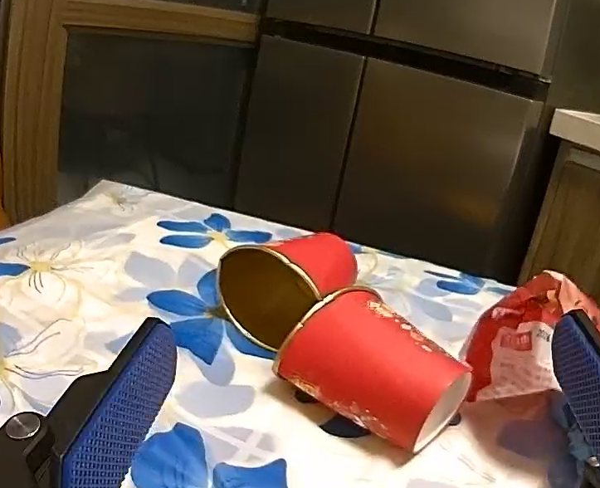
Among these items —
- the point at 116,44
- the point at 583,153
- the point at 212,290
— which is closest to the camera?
the point at 212,290

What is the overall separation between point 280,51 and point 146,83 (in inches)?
12.81

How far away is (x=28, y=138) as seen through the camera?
0.93 metres

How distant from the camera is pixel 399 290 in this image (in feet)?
1.36

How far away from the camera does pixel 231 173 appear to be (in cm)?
138.0

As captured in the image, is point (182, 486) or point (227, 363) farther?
point (227, 363)

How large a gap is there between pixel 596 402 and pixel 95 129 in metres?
1.14

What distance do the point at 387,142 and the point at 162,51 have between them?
0.57 meters

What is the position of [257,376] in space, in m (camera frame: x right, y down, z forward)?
(-0.025, 0.076, 0.286)

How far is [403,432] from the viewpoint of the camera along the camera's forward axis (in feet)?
0.75

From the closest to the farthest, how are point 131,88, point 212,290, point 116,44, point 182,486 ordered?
point 182,486 → point 212,290 → point 116,44 → point 131,88

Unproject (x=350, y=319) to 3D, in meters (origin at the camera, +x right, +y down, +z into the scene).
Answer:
(0.026, 0.040, 0.261)

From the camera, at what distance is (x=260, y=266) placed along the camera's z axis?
306mm

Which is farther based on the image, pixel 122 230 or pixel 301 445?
pixel 122 230

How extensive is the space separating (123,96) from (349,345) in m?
1.00

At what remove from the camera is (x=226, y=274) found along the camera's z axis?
0.32 metres

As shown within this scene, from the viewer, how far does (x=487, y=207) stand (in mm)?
848

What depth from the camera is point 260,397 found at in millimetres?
269

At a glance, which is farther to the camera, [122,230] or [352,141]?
[352,141]

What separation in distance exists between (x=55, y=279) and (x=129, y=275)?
0.06m

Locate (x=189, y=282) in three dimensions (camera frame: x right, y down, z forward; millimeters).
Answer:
(-81, 29, 365)

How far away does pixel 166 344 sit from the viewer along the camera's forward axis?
11.5 cm

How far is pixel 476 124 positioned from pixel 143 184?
80.8 cm
